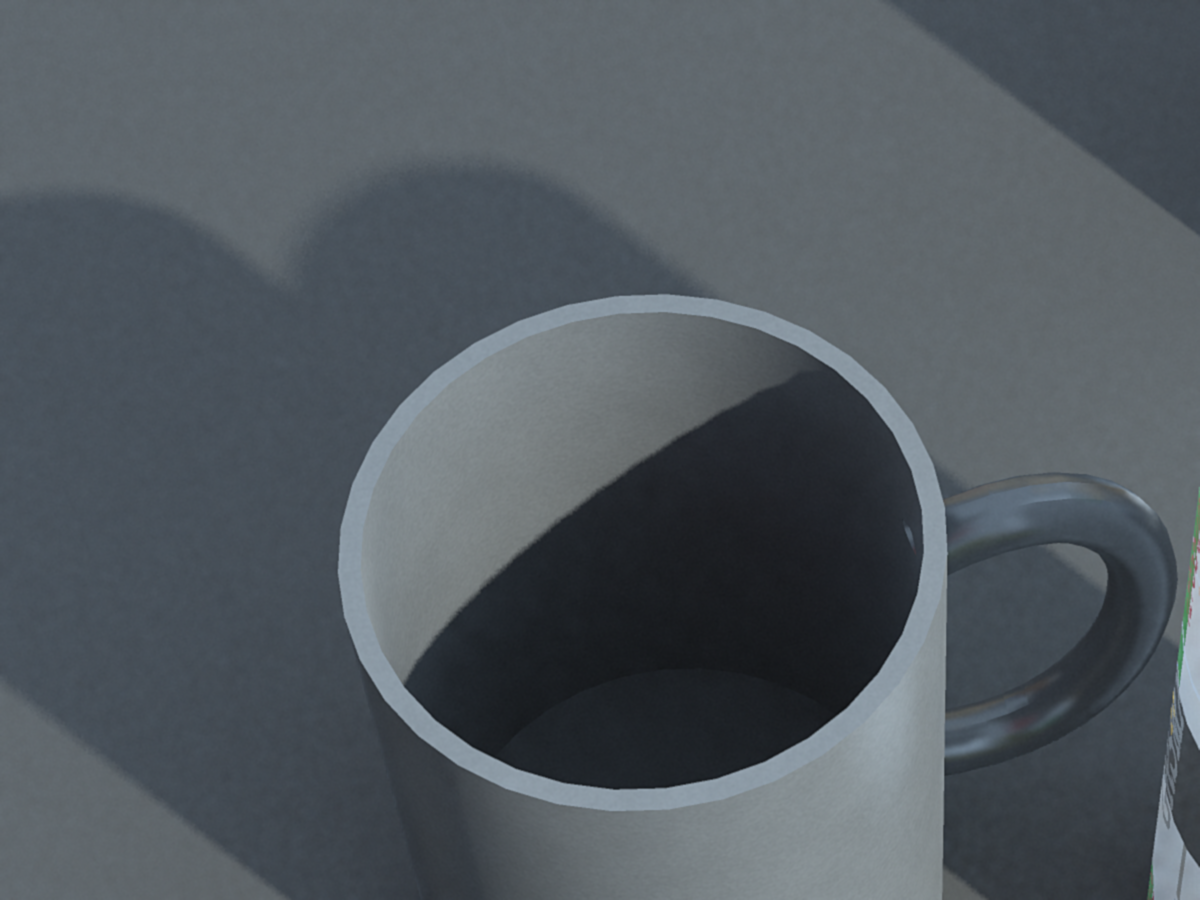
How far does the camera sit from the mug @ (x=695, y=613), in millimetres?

Approximately 533 millimeters.

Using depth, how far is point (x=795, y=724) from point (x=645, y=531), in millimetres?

Roughly 48 millimeters in a straight line.

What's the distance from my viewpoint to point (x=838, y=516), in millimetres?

Close to 490 millimeters.

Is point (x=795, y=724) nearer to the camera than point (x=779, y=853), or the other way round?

Point (x=779, y=853) is closer.

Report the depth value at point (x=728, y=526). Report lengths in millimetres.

Depth: 510 millimeters.

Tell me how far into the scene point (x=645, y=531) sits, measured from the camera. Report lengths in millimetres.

I'd say 513 millimeters.

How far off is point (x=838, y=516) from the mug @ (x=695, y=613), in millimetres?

Estimated: 50 millimeters.

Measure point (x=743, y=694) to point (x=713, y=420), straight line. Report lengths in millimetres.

That's roughly 72 millimeters.

